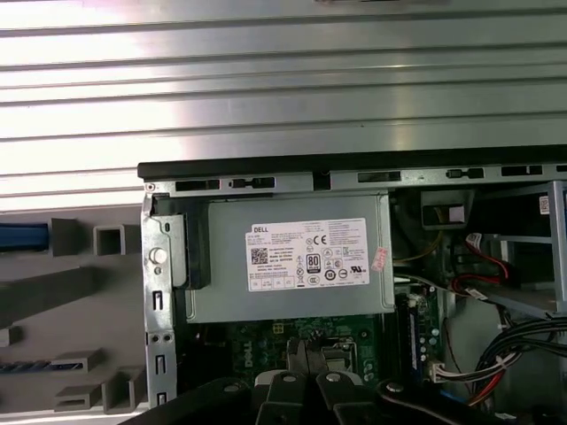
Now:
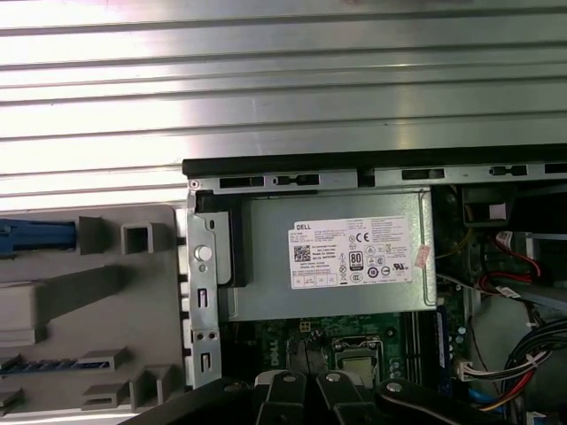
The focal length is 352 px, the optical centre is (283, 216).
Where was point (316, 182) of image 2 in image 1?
[272, 185]
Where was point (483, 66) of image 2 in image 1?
[458, 68]
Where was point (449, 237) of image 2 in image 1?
[424, 239]
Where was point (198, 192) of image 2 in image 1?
[154, 195]
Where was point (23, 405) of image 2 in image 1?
out of view
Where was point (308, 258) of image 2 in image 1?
[265, 261]
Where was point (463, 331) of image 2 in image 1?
[437, 333]
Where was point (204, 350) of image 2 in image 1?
[159, 352]
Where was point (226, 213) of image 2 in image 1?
[181, 216]
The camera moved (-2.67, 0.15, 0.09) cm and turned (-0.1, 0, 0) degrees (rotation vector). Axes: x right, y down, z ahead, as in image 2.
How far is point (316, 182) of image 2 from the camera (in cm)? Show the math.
Match in image 1: (272, 185)
Lens distortion: small
With the camera's turn undone = (272, 185) rotated by (0.1, 0, 0) degrees = (272, 184)
Parallax in x = 272 − 316 = -44 px
Pixels from centre = 272 − 283 = -11 px
Depth = (focal length × move right − pixels from centre × move ahead) ÷ parallax = (352 × (-2.67) − (-11) × 0.09) ÷ (-44) = (-939.84 − (-0.99)) ÷ (-44) = -938.85 ÷ (-44) = 21.3 cm
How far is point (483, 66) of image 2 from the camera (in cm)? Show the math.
Match in image 1: (458, 68)
Lens distortion: small
With the camera's turn undone = (458, 68) rotated by (0.1, 0, 0) degrees = (458, 67)
Parallax in x = 458 − 483 = -25 px
Pixels from centre = 458 − 283 = 175 px
Depth = (focal length × move right − pixels from centre × move ahead) ÷ parallax = (352 × (-2.67) − 175 × 0.09) ÷ (-25) = (-939.84 − 15.75) ÷ (-25) = -955.59 ÷ (-25) = 38.2 cm
